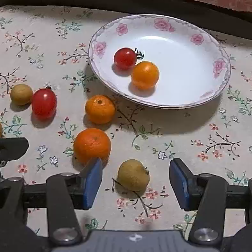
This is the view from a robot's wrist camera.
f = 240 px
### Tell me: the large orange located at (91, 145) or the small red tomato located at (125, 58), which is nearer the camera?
large orange

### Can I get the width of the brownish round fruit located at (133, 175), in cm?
3.0

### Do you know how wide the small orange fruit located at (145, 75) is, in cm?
3.2

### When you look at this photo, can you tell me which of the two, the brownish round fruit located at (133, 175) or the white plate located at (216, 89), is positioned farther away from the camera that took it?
white plate

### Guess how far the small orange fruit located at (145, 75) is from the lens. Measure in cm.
27.1

